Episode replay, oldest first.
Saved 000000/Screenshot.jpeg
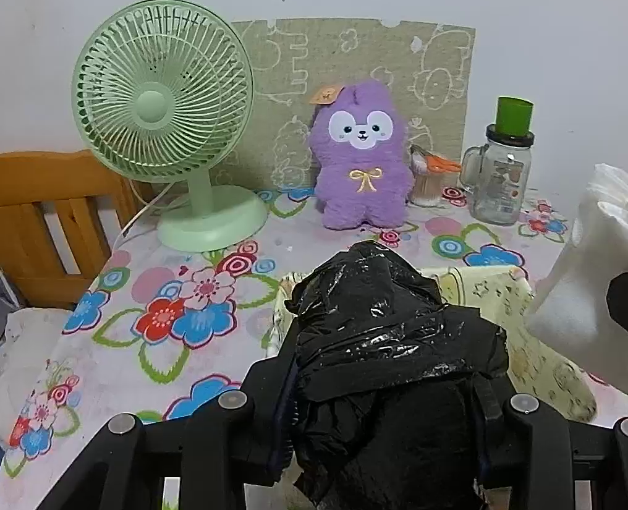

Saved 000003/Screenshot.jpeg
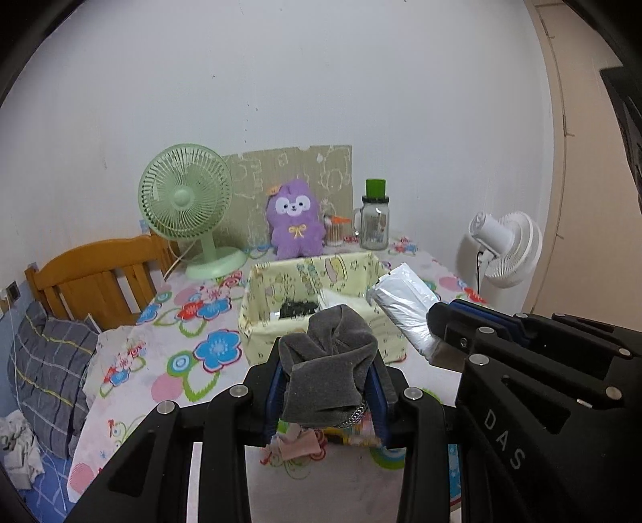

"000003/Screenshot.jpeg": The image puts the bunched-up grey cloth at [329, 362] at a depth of 9.2cm.
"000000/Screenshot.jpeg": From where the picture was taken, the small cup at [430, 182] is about 55.1cm away.
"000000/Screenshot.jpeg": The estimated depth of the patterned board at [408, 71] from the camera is 53.2cm.
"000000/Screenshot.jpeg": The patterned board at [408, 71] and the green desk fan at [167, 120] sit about 37.6cm from each other.
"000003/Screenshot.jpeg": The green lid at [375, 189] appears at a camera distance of 58.0cm.
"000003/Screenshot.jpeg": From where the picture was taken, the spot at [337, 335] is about 10.3cm away.
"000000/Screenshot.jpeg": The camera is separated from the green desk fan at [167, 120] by 36.2cm.
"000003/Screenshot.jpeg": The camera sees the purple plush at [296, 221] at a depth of 59.8cm.
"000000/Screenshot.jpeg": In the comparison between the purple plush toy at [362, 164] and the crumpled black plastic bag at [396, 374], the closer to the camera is the crumpled black plastic bag.
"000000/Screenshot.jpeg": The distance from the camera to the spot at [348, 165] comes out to 49.9cm.
